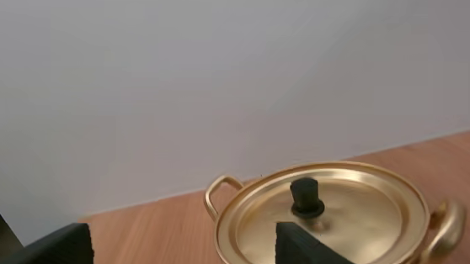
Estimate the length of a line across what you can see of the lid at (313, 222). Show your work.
True size ≈ 16.3 cm
Edge pixels: (216, 236), (426, 208)
Size in the image = √((426 − 216)² + (236 − 208)²) = 212 px
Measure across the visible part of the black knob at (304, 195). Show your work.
True size ≈ 3.2 cm
Edge pixels: (300, 178), (310, 217)
Size in the image = √((310 − 300)² + (217 − 178)²) = 40 px
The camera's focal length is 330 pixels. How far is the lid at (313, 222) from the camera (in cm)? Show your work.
Distance = focal length × true size / size in the image = 330 × 16.3 / 212 = 25.4 cm
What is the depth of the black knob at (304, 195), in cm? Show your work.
Distance = focal length × true size / size in the image = 330 × 3.2 / 40 = 26.4 cm
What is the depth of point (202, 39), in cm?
42.8
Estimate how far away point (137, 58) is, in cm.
44.1
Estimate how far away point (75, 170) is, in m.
0.519
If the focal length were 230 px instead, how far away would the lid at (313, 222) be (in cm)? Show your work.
Distance = focal length × true size / size in the image = 230 × 16.3 / 212 = 17.7 cm
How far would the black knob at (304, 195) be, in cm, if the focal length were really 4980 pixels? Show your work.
Distance = focal length × true size / size in the image = 4980 × 3.2 / 40 = 398.4 cm
